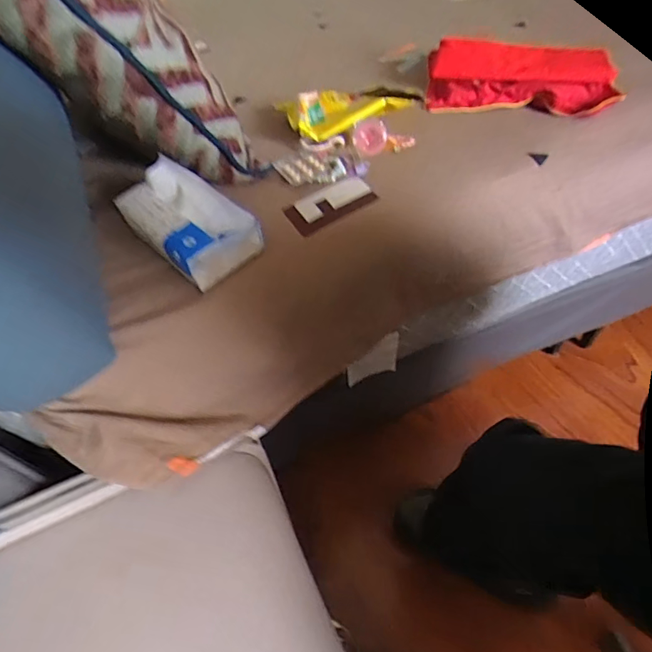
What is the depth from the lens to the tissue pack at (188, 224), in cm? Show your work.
Edges: (145, 170), (249, 260)
Physical span parallel to the image plane ≈ 15.0 cm
Span in the image = √((249 - 145)² + (260 - 170)²) = 138 px
Focal length ≈ 460 px
Distance = focal length · physical span / span in the image = 460 · 15.0 / 138 = 50.0 cm
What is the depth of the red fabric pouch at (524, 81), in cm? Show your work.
Edges: (425, 89), (623, 95)
Physical span parallel to the image plane ≈ 30.6 cm
Span in the image = √((623 - 425)² + (95 - 89)²) = 198 px
Distance = focal length · physical span / span in the image = 460 · 30.6 / 198 = 71.1 cm
